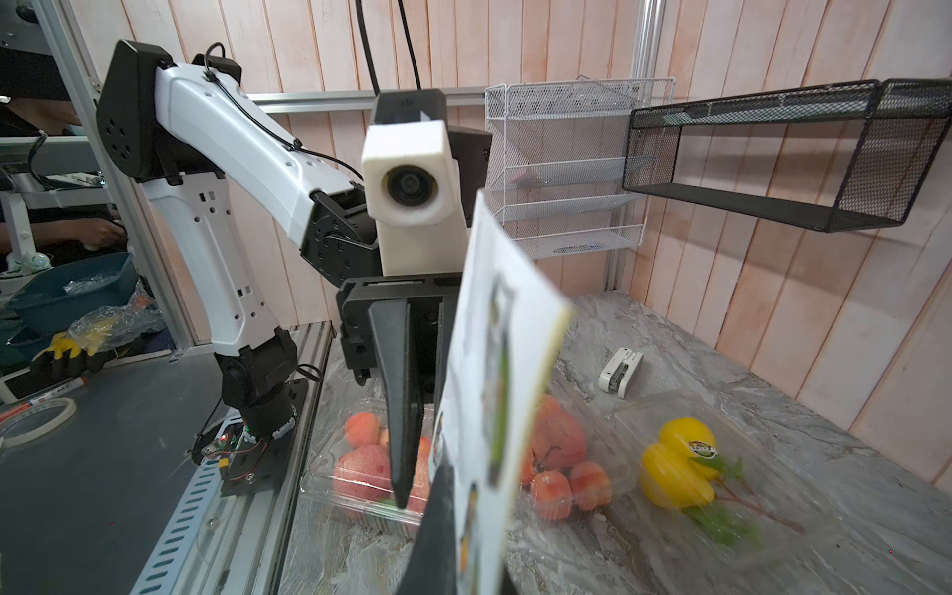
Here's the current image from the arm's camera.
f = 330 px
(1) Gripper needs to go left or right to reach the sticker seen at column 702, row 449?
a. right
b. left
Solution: a. right
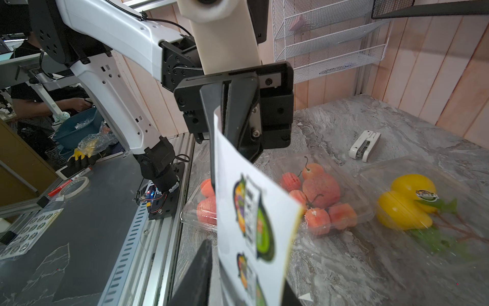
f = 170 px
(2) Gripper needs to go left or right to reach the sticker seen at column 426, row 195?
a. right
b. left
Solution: a. right
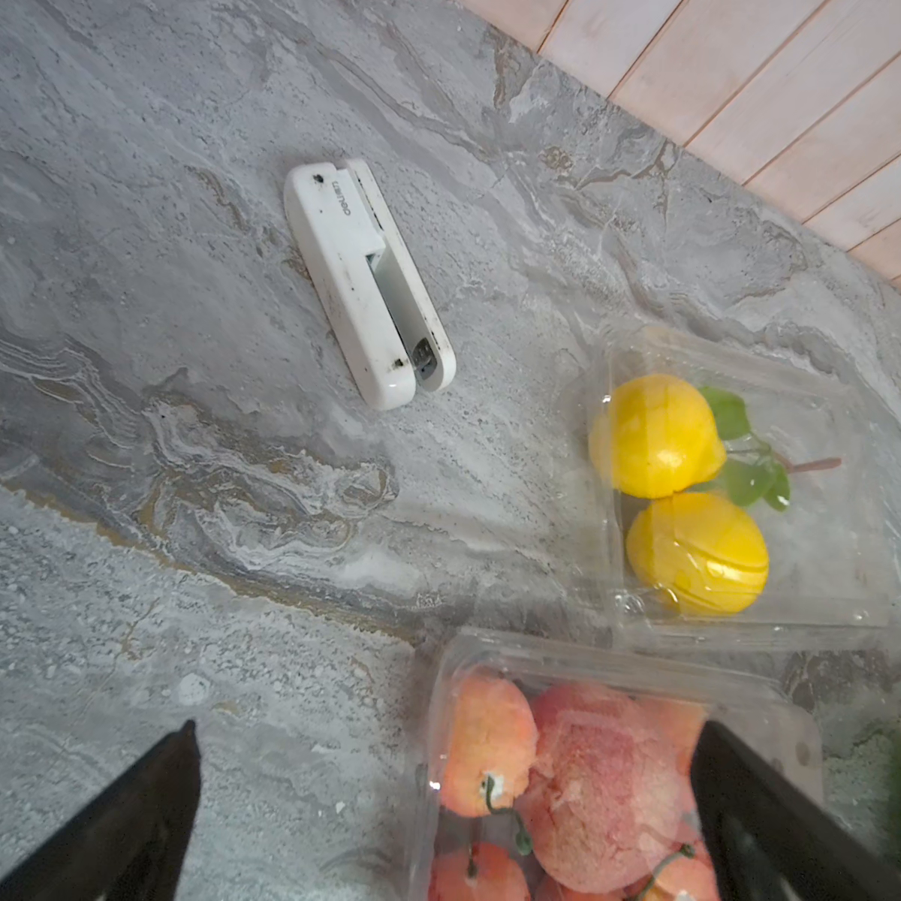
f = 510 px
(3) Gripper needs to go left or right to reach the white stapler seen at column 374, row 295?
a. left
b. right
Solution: a. left
